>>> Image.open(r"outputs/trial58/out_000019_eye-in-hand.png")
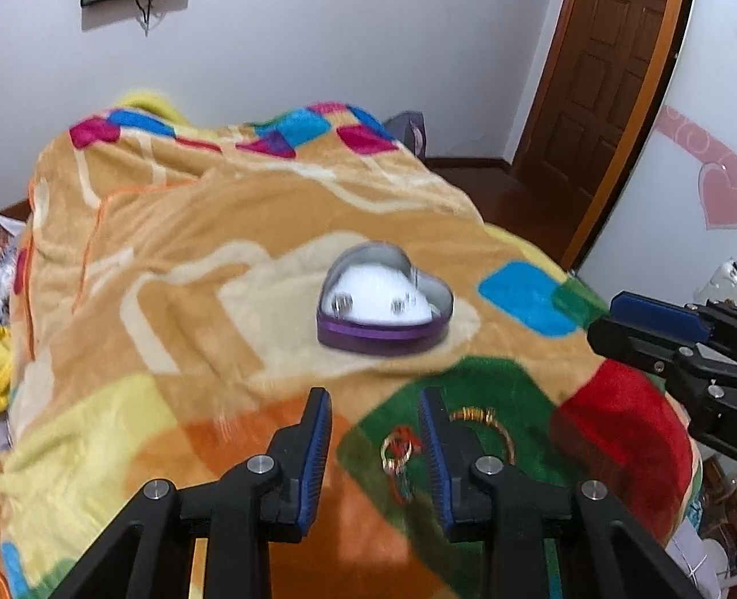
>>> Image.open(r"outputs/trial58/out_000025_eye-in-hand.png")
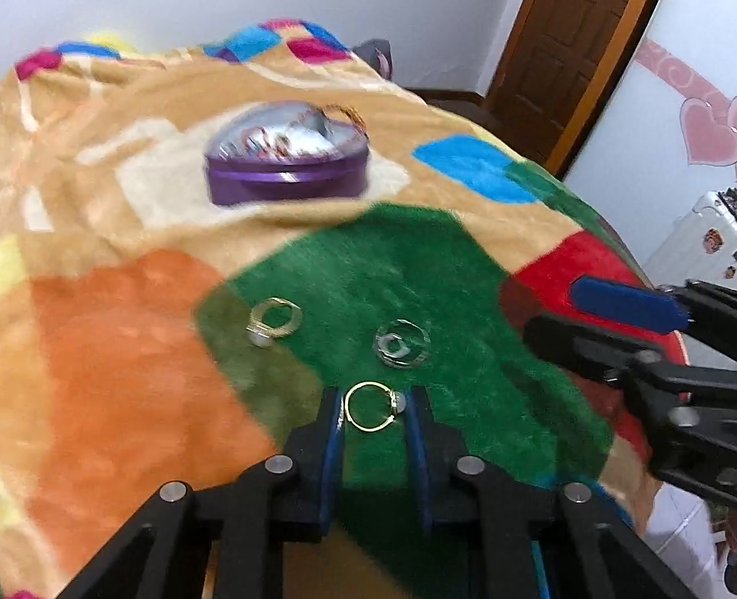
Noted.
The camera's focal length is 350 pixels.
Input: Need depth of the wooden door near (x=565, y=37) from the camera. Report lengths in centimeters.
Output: 123.1
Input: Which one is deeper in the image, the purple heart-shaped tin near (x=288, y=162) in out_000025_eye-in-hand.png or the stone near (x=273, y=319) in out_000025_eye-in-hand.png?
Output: purple heart-shaped tin
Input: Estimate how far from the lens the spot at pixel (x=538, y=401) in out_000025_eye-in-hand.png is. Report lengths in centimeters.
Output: 13.7
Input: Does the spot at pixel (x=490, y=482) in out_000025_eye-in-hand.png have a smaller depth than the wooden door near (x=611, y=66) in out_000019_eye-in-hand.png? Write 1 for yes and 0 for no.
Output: 1
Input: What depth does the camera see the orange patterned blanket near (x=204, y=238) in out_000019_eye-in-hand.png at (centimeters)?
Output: 30.0
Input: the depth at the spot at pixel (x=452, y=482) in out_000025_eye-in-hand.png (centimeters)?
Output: 7.4
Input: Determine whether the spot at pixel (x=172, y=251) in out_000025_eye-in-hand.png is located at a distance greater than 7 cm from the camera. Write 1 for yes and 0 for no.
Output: 1
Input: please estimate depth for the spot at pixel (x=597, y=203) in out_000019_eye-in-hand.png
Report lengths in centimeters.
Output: 101.2
